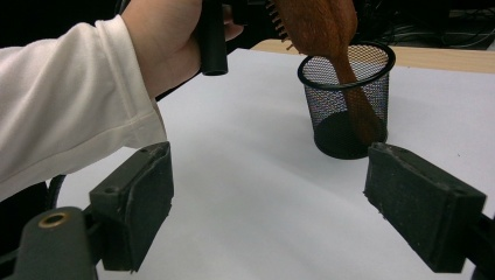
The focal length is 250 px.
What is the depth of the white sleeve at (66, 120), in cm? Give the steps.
Actual size ≈ 8.8 cm
Endpoints: (37, 40), (83, 165)
Size in the image = √((83 - 37)² + (165 - 40)²) = 133 px
Distance = focal length × actual size / size in the image = 250 × 8.8 / 133 = 16.5 cm
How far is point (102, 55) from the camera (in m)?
0.167
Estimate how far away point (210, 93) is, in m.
0.510
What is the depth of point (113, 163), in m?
0.429
